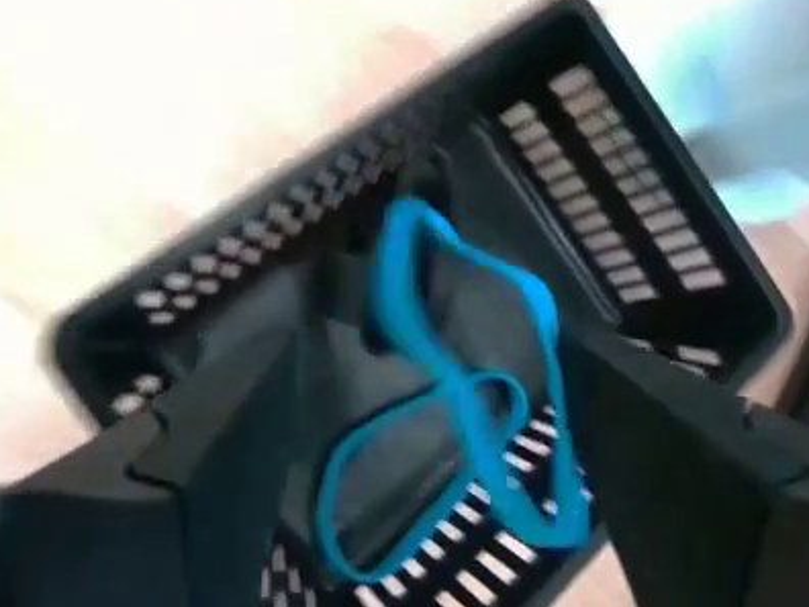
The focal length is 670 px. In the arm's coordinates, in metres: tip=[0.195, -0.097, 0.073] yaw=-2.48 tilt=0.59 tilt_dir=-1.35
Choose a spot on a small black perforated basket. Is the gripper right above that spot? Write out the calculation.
Small black perforated basket: at (620, 180)
Spot straight below the gripper: (325, 350)
Error right in the image ≈ 0.082 m
Error up in the image ≈ 0.049 m
Image right, in the arm's axes = (cos(yaw), sin(yaw)) = (cos(-2.48), sin(-2.48)) = (-0.789, -0.614)
Image up, in the arm's axes = (-sin(yaw), cos(yaw)) = (0.614, -0.789)
Move = error right × image right + error up × image up = 0.082 × (-0.789, -0.614) + 0.049 × (0.614, -0.789) = (-0.035, -0.089) m
Goal = tip + move = (0.195, -0.097) + (-0.035, -0.089) = (0.160, -0.186) m
Distance to move = √((-0.035)² + (-0.089)²) = 0.096 m
Lined up (within 0.02 m)? 0.096 ≥ 0.02, so no
